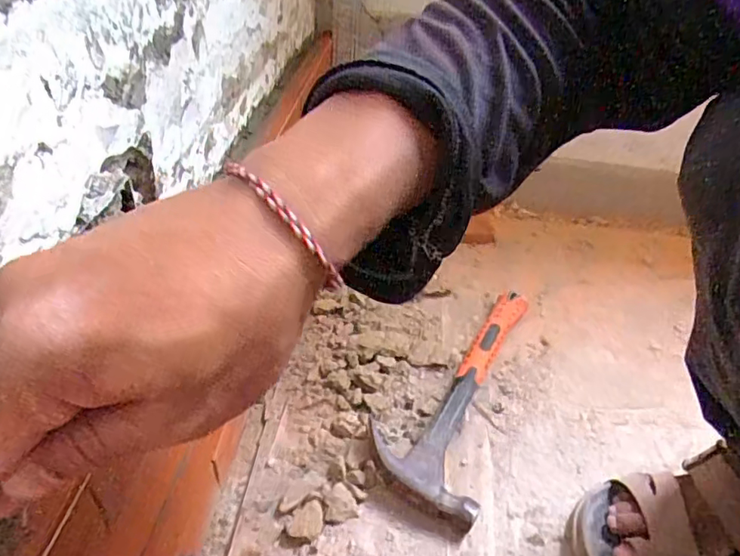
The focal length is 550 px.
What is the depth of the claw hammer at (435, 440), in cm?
60.7
